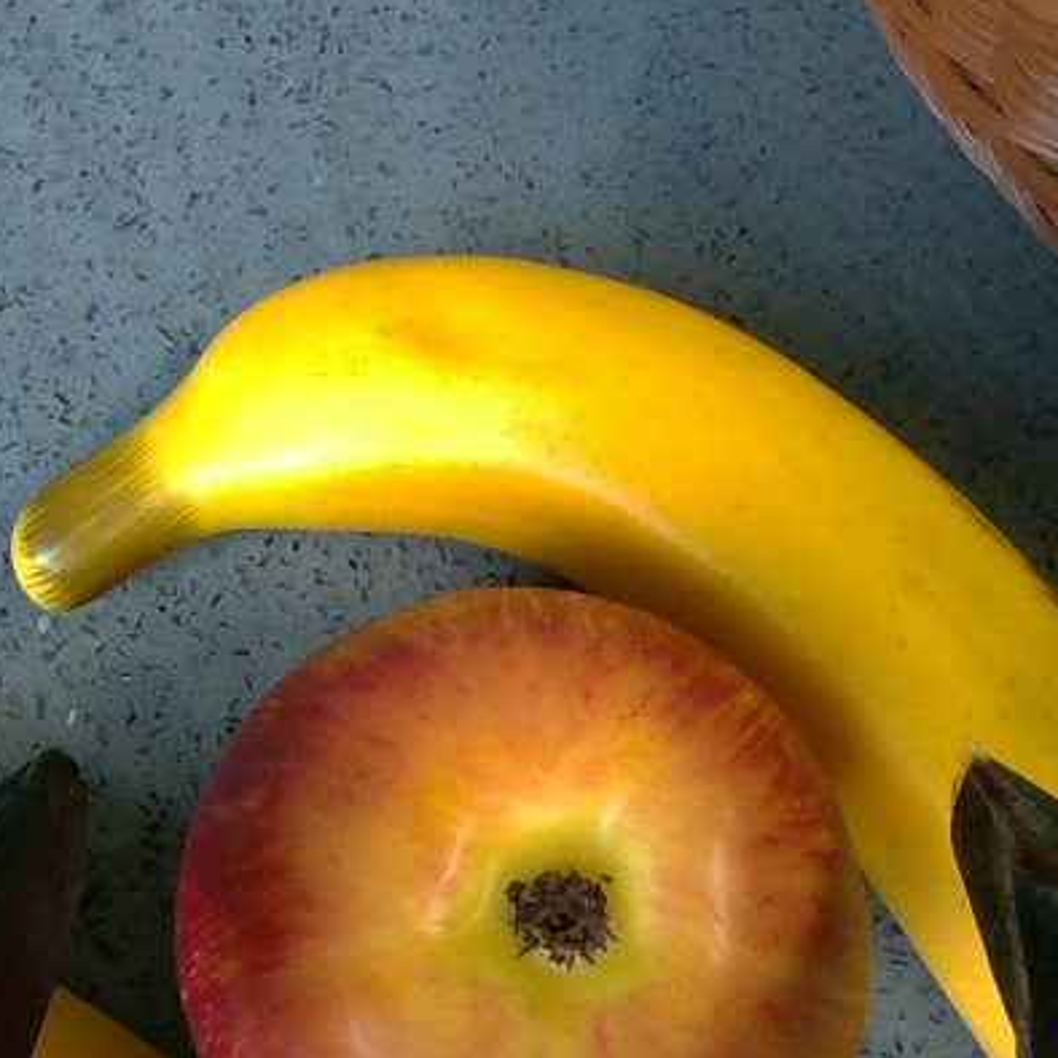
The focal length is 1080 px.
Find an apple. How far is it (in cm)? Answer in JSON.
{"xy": [524, 930], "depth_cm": 9.2}
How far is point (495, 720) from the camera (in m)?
0.098
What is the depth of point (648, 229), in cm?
19.8
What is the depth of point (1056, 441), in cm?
18.4
